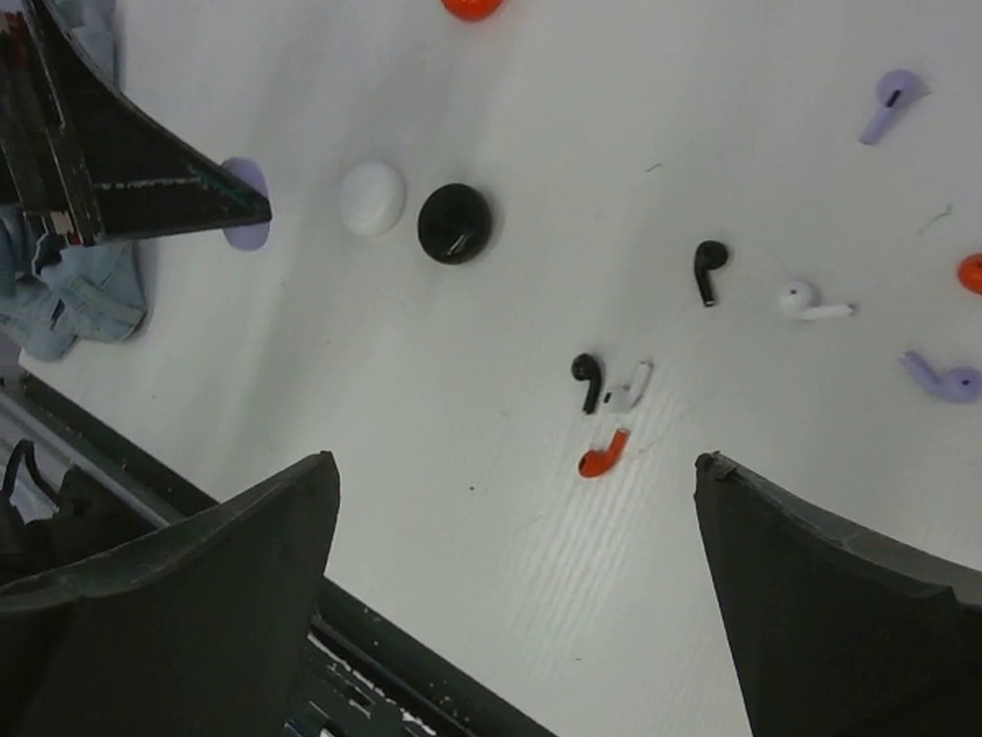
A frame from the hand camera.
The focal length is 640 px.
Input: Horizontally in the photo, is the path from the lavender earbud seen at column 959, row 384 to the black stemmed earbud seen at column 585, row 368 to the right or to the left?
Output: left
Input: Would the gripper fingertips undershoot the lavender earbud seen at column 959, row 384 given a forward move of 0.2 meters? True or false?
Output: false
